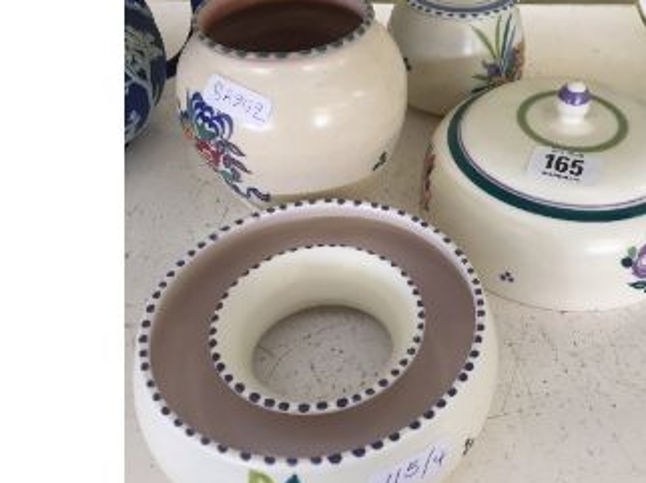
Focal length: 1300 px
Q1. Which is farther out, the cream pottery vase at (315,437) or the jam pot lid at (570,151)?
A1. jam pot lid

Q2. How far is the cream pottery vase at (315,437) located from the jam pot lid at (570,151) in centimetres? Number only.
A2. 24

